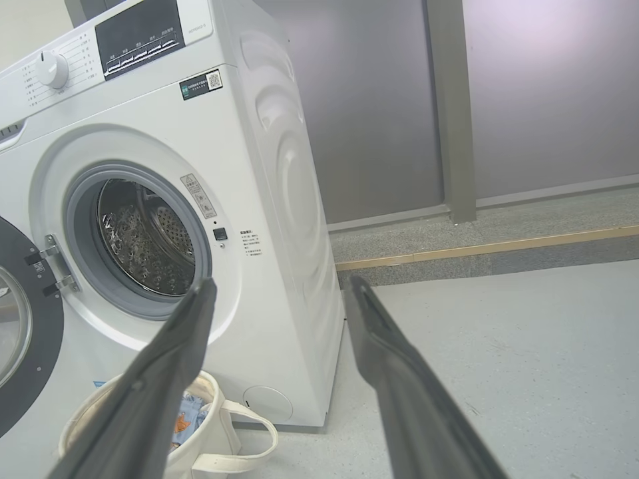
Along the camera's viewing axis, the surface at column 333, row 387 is 0.82 m out.
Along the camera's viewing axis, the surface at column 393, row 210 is 1.52 m out.
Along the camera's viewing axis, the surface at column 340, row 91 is 1.37 m out.
